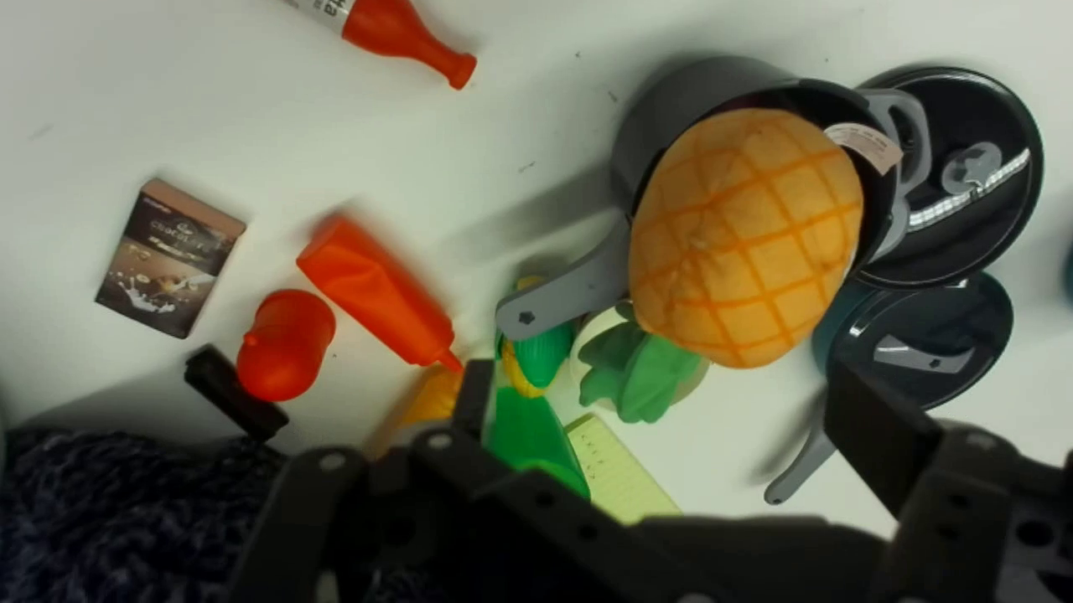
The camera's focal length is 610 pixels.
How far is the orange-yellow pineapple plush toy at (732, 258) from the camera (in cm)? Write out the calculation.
Physical span ≈ 9.1 cm
Edges: (691, 350), (797, 116)
Span in the image = √((797 - 691)² + (350 - 116)²) = 257 px
Distance from the camera = focal length × physical span / span in the image = 610 × 9.1 / 257 = 21.6 cm
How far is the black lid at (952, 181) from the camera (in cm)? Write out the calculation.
Physical span ≈ 11.4 cm
Edges: (948, 283), (957, 69)
Span in the image = √((957 - 948)² + (283 - 69)²) = 214 px
Distance from the camera = focal length × physical span / span in the image = 610 × 11.4 / 214 = 32.5 cm
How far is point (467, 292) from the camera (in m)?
0.367
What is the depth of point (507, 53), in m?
0.302
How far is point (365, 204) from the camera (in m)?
0.334
